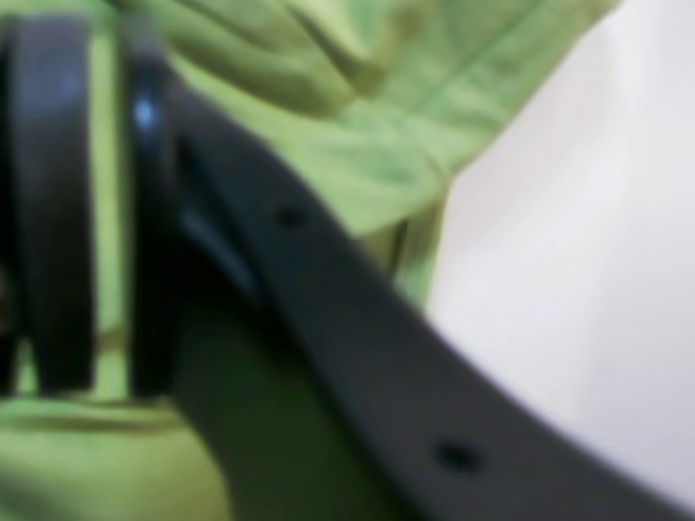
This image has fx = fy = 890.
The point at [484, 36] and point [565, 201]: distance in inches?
2.2 inches
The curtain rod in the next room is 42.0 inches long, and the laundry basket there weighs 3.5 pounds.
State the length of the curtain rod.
The curtain rod is 42.0 inches long.
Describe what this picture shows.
A blurry close-up shows creased green fabric behind a dark strip with small holes and some dark upright bars, with a pale surface on the right.
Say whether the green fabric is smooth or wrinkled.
Wrinkled
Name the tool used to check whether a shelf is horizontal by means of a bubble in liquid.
A spirit level
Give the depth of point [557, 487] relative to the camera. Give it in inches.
2.5 inches
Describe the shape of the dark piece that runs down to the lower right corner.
It is a long, gently curved strip.
